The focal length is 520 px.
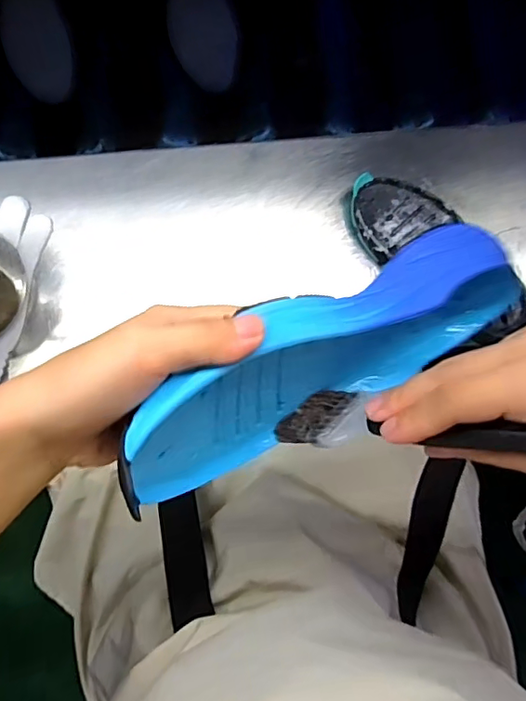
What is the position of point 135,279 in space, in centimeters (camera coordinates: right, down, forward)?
(-13.3, -7.5, 53.0)

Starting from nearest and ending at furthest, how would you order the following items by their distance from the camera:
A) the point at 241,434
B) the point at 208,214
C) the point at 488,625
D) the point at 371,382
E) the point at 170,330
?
the point at 170,330 < the point at 241,434 < the point at 371,382 < the point at 488,625 < the point at 208,214

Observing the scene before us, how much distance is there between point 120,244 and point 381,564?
38.2cm

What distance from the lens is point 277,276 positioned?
54.4cm

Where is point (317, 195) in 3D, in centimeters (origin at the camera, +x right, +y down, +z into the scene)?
(5.7, -16.6, 54.5)

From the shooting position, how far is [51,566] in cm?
52.9

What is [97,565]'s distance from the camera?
484 millimetres

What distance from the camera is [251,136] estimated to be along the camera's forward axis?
604 mm

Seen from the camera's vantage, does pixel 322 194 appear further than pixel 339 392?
Yes

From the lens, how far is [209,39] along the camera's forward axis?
0.581 metres

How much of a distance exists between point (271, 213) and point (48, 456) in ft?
1.289

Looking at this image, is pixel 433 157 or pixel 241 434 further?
pixel 433 157

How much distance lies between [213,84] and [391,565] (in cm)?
54.0

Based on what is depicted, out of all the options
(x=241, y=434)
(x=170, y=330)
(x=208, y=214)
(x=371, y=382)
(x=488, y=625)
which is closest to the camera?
(x=170, y=330)

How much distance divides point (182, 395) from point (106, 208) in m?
0.384

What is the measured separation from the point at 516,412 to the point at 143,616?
0.320 m

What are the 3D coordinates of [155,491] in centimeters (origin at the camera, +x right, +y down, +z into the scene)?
(-5.1, 6.5, 24.8)

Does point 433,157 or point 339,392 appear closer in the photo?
point 339,392

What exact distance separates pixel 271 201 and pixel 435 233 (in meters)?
0.284

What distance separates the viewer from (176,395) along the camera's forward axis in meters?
0.211

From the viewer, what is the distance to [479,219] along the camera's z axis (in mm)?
559

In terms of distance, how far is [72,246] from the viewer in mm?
520

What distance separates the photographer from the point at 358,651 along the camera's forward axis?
0.892 feet
